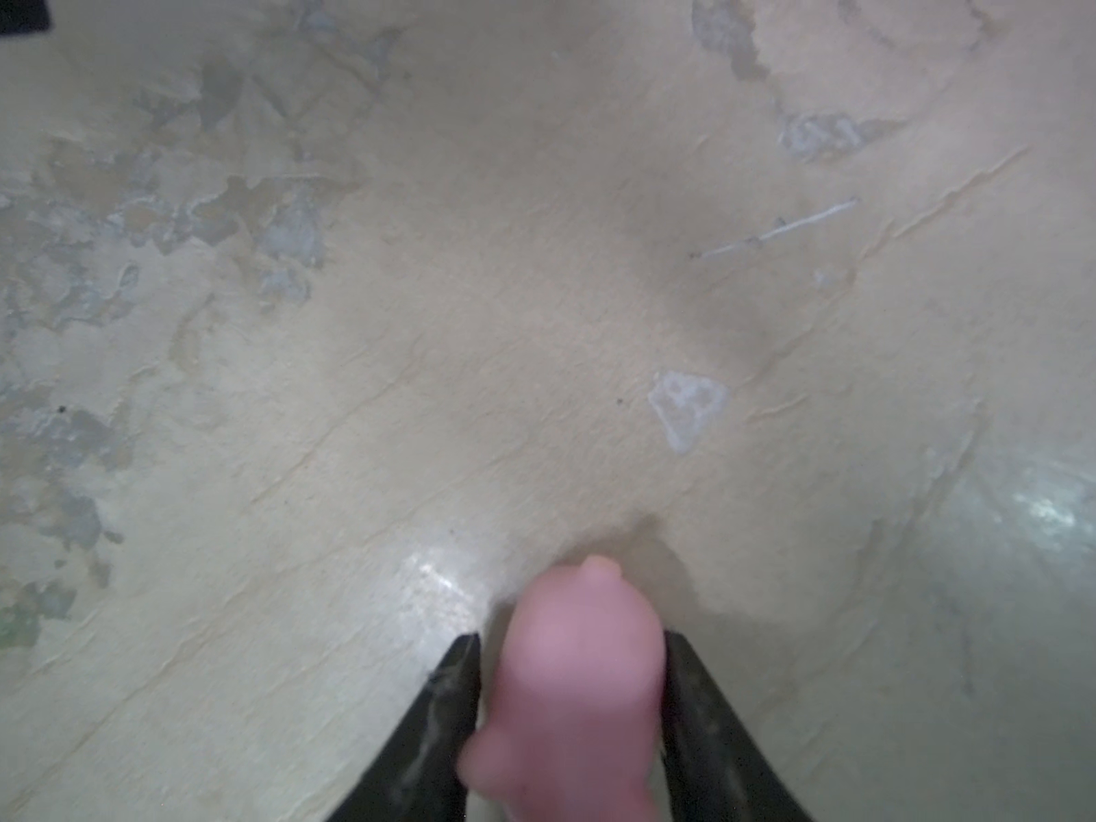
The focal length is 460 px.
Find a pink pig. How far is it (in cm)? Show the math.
Pixel: (560, 755)
Endpoints: (493, 685), (661, 693)
Apparent size = √((661 - 493)² + (693 - 685)²) = 168 px
Actual size ≈ 2.9 cm
Distance = focal length × actual size / apparent size = 460 × 2.9 / 168 = 7.9 cm
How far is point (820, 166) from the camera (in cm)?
11.0
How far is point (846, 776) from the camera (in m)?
0.092
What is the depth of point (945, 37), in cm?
11.1
